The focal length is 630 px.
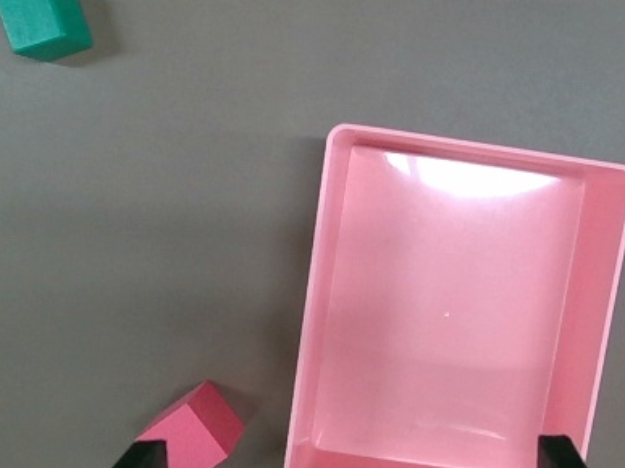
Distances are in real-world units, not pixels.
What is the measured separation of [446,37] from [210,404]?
15.67 inches

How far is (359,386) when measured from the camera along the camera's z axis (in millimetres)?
598

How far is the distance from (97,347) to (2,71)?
0.273m

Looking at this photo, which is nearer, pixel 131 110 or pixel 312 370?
pixel 312 370

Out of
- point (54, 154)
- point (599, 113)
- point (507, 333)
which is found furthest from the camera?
point (54, 154)

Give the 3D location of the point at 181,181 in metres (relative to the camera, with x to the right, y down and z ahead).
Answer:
(-0.120, -0.049, 0.602)

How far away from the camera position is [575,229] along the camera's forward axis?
0.548 meters

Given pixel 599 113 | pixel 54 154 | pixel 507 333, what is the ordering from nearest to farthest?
1. pixel 599 113
2. pixel 507 333
3. pixel 54 154

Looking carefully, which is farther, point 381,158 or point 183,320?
point 183,320

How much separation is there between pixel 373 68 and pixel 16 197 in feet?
1.174

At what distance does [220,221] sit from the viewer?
0.601 m

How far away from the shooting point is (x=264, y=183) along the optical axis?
23.23 inches

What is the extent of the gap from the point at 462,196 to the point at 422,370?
6.67 inches

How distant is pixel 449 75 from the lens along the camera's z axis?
55.2 centimetres

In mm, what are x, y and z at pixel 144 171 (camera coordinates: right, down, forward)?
(-154, -58, 606)

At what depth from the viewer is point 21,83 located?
0.612 meters

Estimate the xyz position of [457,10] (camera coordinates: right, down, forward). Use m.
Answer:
(0.130, -0.201, 0.544)

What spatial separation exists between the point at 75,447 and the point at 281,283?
26.7 cm

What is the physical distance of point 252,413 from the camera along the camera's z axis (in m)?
0.620

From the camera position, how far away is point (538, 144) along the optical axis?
54.7 centimetres

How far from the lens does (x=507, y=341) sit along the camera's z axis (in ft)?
1.873

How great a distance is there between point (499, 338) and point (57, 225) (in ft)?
1.415

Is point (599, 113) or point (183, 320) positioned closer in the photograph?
point (599, 113)
